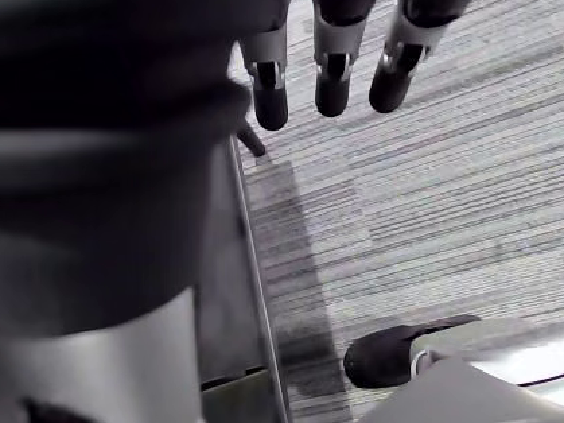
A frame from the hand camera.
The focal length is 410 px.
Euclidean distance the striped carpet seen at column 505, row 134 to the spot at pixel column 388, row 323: 31.6 cm.
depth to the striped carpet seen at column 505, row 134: 58.2 cm.
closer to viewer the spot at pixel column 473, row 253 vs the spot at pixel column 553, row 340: The spot at pixel column 553, row 340.
